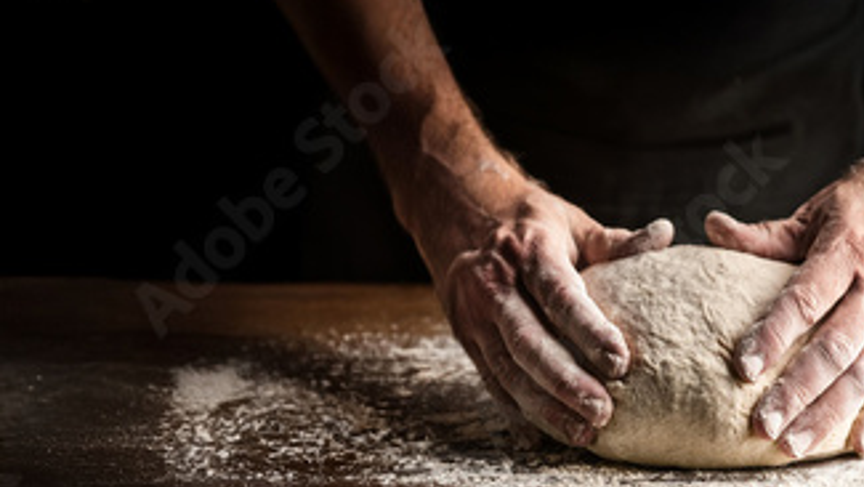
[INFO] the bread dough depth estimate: 1.06 m
